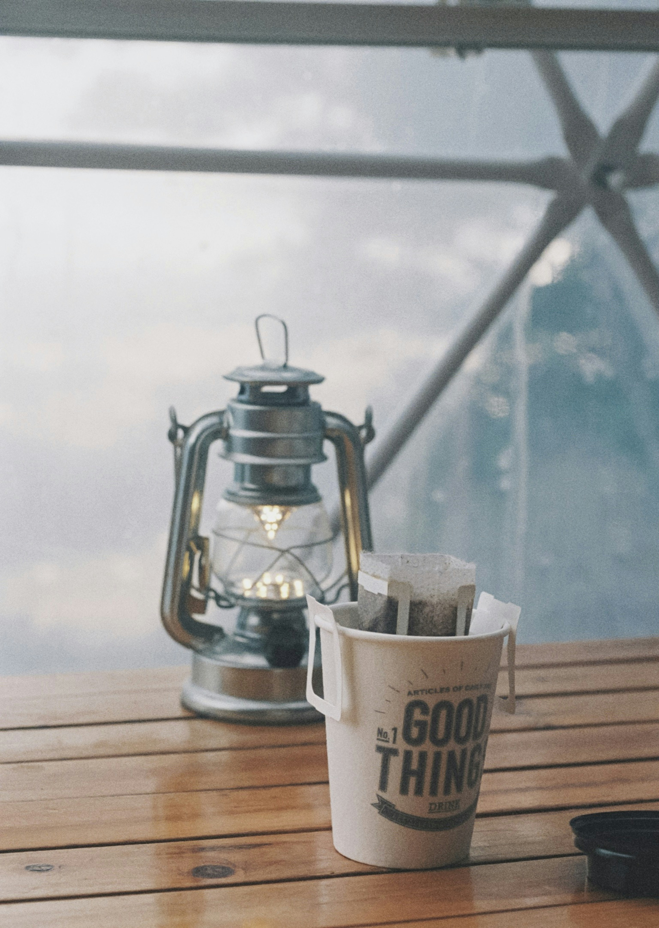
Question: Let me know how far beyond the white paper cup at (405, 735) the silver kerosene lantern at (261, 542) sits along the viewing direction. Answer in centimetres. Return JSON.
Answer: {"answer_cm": 24}

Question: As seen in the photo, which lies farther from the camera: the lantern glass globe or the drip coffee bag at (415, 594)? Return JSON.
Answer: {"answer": "lantern glass globe"}

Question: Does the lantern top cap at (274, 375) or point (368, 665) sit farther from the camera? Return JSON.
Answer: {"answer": "lantern top cap at (274, 375)"}

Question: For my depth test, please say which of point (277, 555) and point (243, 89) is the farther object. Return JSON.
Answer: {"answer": "point (243, 89)"}

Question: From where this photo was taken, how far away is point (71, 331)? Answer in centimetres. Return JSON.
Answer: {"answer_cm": 128}

